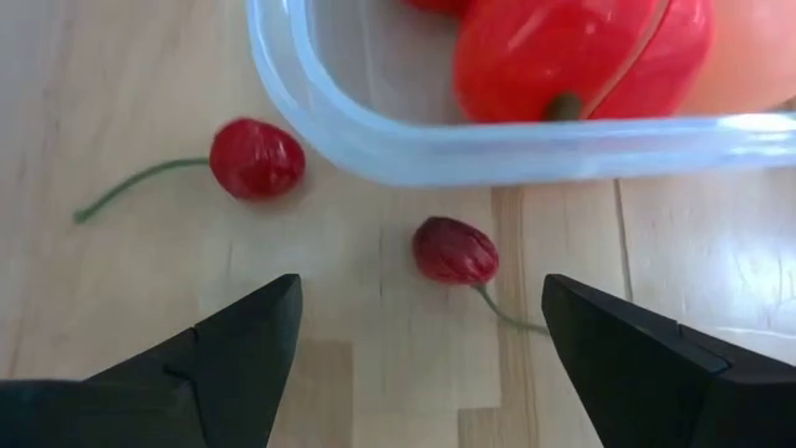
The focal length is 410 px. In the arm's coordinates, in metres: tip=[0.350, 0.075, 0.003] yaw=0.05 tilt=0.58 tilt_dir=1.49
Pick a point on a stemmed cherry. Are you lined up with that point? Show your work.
Stemmed cherry: pixel (457, 250)
Going straight down, the gripper lands at: (428, 293)
Error right in the picture ≈ 0.005 m
Error up in the picture ≈ 0.011 m
Picture right, in the arm's axes = (cos(yaw), sin(yaw)) = (cos(0.05), sin(0.05)) = (0.999, 0.050)
Picture up, in the arm's axes = (-sin(yaw), cos(yaw)) = (-0.050, 0.999)
Move = error right · picture right + error up · picture up = 0.005 · (0.999, 0.050) + 0.011 · (-0.050, 0.999) = (0.004, 0.011) m
Target = tip + move = (0.350, 0.075) + (0.004, 0.011) = (0.354, 0.086) m
Distance to move = √(0.004² + 0.011²) = 0.012 m
Lined up (within 0.02 m)? 0.012 < 0.02, so yes
